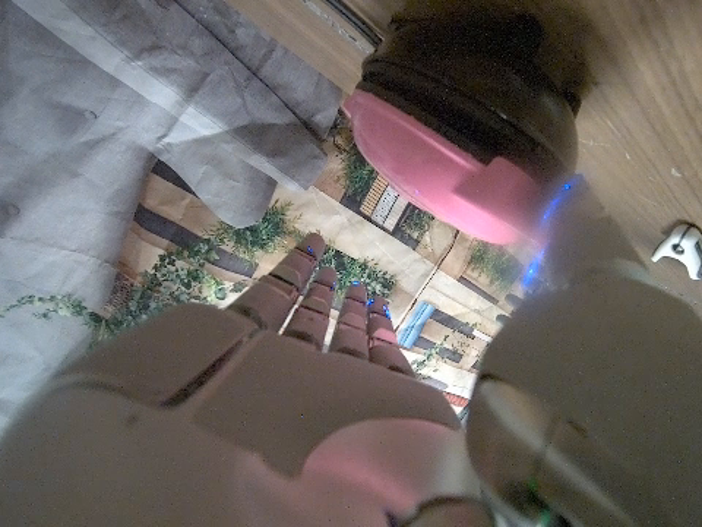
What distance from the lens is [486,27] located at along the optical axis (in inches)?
5.81

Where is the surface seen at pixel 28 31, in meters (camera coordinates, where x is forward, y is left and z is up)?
(0.420, 0.368, 0.246)

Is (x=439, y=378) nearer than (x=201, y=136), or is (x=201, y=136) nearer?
(x=201, y=136)

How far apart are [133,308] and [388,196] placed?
471 millimetres

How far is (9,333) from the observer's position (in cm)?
55.5

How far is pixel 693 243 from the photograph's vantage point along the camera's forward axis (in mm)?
205

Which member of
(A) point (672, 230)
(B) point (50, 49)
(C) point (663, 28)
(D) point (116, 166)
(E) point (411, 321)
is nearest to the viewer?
(C) point (663, 28)

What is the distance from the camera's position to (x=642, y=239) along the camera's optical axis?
30.3cm

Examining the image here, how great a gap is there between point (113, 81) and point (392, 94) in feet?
1.57

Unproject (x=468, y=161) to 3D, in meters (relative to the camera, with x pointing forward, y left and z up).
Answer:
(0.125, -0.047, 0.037)

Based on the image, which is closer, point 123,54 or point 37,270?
point 123,54

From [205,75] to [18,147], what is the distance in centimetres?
24.5

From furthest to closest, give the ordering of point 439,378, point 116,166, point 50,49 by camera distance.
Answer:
point 439,378
point 116,166
point 50,49

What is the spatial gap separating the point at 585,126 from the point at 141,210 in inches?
23.03

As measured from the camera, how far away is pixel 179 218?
0.55 m

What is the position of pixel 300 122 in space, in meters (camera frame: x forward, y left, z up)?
(0.551, 0.080, 0.213)

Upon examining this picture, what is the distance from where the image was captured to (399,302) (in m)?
0.74

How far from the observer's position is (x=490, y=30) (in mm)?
133

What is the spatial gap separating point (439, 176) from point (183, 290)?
541 mm

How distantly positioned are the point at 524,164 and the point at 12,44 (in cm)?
57.8

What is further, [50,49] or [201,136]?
[201,136]

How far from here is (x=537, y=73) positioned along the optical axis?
126mm

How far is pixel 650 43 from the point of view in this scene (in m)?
0.10
